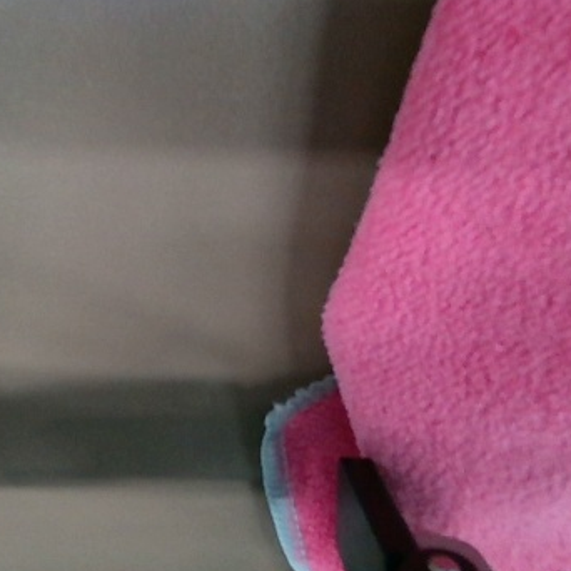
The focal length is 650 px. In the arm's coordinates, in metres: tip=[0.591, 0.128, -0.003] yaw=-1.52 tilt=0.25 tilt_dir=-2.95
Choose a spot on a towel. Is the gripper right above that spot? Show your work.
Towel: at (528, 303)
Where the gripper would land: (153, 468)
Offset right in the image ≈ 0.069 m
Offset up in the image ≈ 0.061 m
Image right, in the arm's axes = (cos(yaw), sin(yaw)) = (cos(-1.52), sin(-1.52)) = (0.051, -0.999)
Image up, in the arm's axes = (-sin(yaw), cos(yaw)) = (0.999, 0.051)
Move = offset right · image right + offset up · image up = 0.069 · (0.051, -0.999) + 0.061 · (0.999, 0.051) = (0.064, -0.066) m
Target = tip + move = (0.591, 0.128) + (0.064, -0.066) = (0.655, 0.062) m
Distance to move = √(0.064² + (-0.066)²) = 0.092 m
Lined up (within 0.02 m)? 0.092 ≥ 0.02, so no
